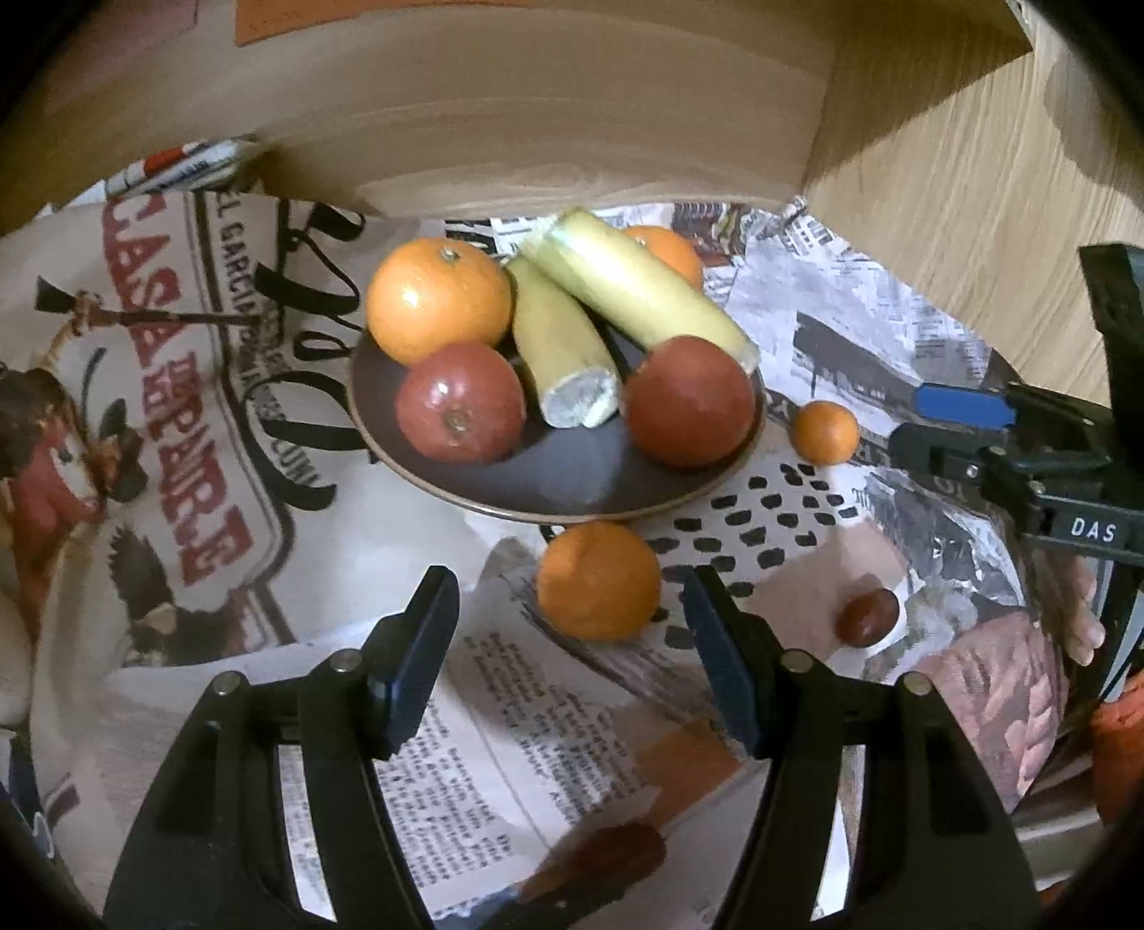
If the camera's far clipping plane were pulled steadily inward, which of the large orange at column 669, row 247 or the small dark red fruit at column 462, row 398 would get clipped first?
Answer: the large orange
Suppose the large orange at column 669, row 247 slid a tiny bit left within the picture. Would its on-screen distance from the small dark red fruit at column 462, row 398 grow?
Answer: no
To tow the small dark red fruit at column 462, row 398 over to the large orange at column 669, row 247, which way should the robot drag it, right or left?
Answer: right
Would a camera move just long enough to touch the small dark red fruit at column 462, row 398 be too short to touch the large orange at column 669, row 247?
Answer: yes
